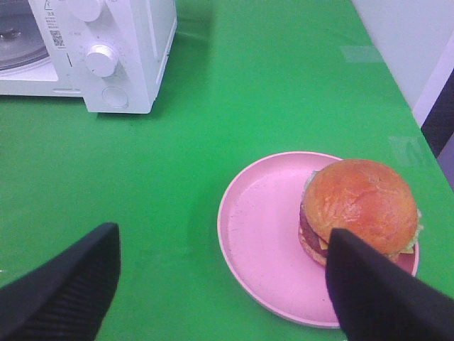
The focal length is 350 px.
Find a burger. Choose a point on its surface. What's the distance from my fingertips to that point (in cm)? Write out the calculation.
Where the fingertips would meet: at (227, 250), depth ≈ 12.0 cm
Burger: at (361, 206), depth ≈ 31.5 cm
Ahead = object depth − fingertip depth = 31.5 − 12.0 = 19.5 cm
Right of the fingertips ≈ 11.8 cm
Down from the fingertips ≈ 1.1 cm
Total distance = √(ahead² + right² + down²) = √(19.5² + 11.8² + 1.1²) = 22.8 cm
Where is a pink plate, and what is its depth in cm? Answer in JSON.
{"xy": [262, 235], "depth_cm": 39.4}
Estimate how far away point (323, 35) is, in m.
0.690
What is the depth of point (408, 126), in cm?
51.4
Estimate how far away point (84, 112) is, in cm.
54.2
